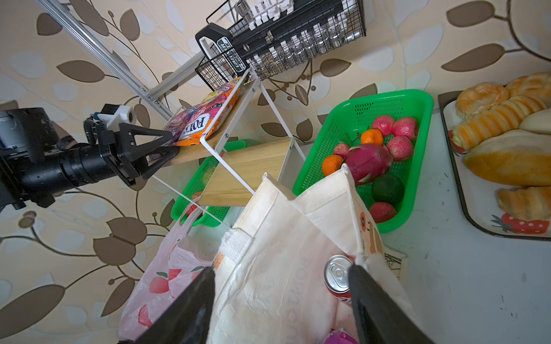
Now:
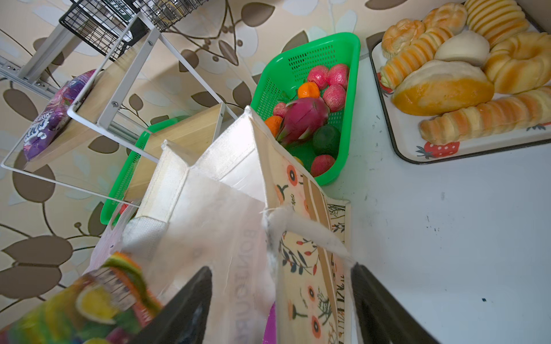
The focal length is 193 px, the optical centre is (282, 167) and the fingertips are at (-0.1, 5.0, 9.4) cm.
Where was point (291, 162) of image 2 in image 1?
[363, 209]
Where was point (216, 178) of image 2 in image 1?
[304, 212]
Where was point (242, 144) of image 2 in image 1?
[332, 191]
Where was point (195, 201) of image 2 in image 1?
[274, 224]
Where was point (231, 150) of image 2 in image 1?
[322, 193]
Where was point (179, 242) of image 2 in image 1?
[256, 256]
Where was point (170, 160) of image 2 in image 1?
[266, 188]
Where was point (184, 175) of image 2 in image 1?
[272, 202]
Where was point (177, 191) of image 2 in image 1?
[265, 213]
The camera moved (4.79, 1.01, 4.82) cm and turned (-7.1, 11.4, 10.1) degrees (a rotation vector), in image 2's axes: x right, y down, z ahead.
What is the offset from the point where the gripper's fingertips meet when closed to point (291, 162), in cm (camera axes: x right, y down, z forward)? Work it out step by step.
Match in image 1: (363, 209)
Lens distortion: small
Without the rotation = (363, 209) rotated by (7.1, -11.4, -10.1) degrees = (324, 172)
Shift in x = 324 - 291 = 33 px
Pixels from centre = 324 - 282 = 42 px
Depth = (focal length * move right - pixels from centre * move ahead) / shift = (193 * 4.79 - 42 * 4.82) / 33 = (924.47 - 202.44) / 33 = 722.03 / 33 = 21.9 cm
Right of the camera = (x - centre x) * depth / focal length = (291 - 282) * 21.9 / 193 = 1.0 cm
Down from the camera = (y - centre y) * depth / focal length = (162 - 167) * 21.9 / 193 = -0.6 cm
From the fingertips = (right, down, depth) - fingertips = (1.0, -0.6, 21.9) - (-0.1, 5.0, 9.4) = (1.1, -5.6, 12.5) cm
Between the fingers? no
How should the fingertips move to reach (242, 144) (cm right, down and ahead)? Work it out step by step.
Match in image 1: (332, 191)
Lens distortion: small
Without the rotation = (332, 191) rotated by (7.1, -11.4, -10.1) degrees = (294, 161)
Shift in x = 294 - 242 = 52 px
Pixels from centre = 294 - 282 = 12 px
Depth = (focal length * move right - pixels from centre * move ahead) / shift = (193 * 4.79 - 12 * 4.82) / 52 = (924.47 - 57.84) / 52 = 866.63 / 52 = 16.7 cm
Right of the camera ~ -3.5 cm
Down from the camera ~ -1.8 cm
From the fingertips = (right, down, depth) - fingertips = (-3.5, -1.8, 16.7) - (-0.1, 5.0, 9.4) = (-3.4, -6.8, 7.3) cm
Between the fingers? no
